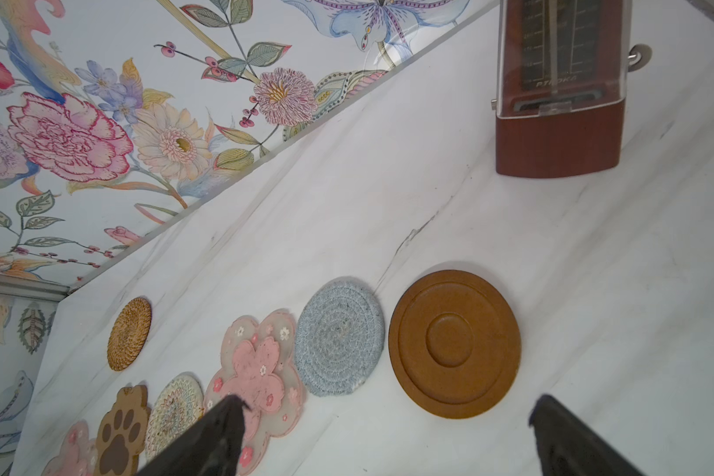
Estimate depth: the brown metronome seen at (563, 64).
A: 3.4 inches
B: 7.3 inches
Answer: B
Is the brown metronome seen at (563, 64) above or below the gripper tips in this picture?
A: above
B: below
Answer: A
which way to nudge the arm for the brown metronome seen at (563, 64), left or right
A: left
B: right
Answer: B
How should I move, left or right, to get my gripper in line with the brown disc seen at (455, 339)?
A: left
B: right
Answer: B
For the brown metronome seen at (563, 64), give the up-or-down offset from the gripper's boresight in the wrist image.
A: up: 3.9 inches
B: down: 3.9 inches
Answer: A
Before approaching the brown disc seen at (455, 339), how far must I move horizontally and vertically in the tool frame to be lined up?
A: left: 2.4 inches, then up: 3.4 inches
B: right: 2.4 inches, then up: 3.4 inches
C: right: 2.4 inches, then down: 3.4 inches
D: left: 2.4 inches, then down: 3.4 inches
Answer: C
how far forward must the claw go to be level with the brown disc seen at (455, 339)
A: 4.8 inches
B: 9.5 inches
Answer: A
